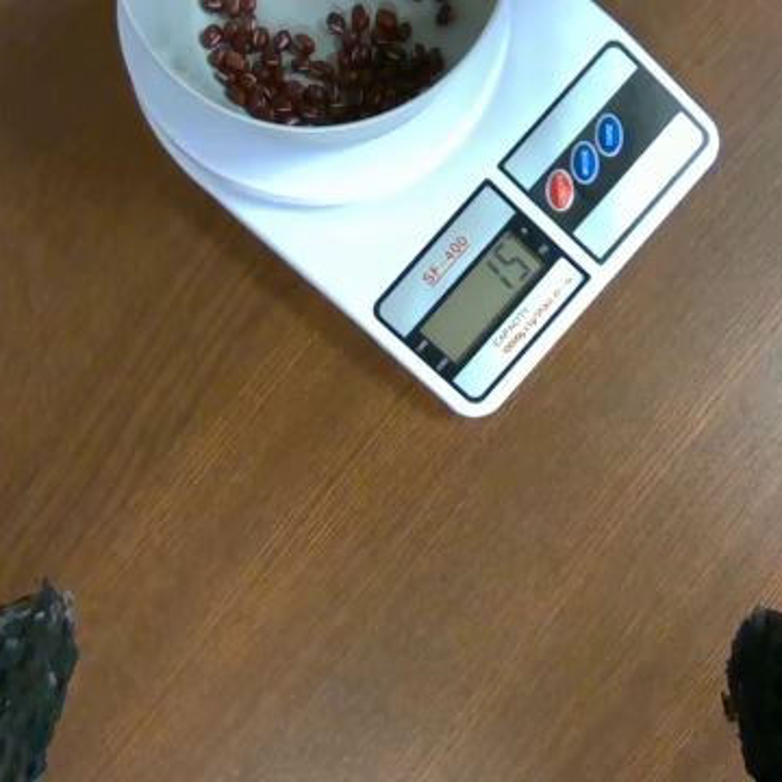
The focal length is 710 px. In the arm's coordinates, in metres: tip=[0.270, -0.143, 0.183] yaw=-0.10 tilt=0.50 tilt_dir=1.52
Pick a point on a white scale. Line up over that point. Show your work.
White scale: pixel (492, 209)
Where the gripper would land: (422, 495)
Offset right in the picture ~ 0.026 m
Offset up in the picture ~ 0.112 m
Picture right, in the arm's axes = (cos(yaw), sin(yaw)) = (cos(-0.10), sin(-0.10)) = (0.995, -0.100)
Picture up, in the arm's axes = (-sin(yaw), cos(yaw)) = (0.100, 0.995)
Move = offset right * picture right + offset up * picture up = 0.026 * (0.995, -0.100) + 0.112 * (0.100, 0.995) = (0.037, 0.109) m
Goal = tip + move = (0.270, -0.143) + (0.037, 0.109) = (0.307, -0.034) m
Distance to move = sqrt(0.037**2 + 0.109**2) = 0.115 m
Lined up before the move (within 0.02 m)? 0.115 >= 0.02, so no
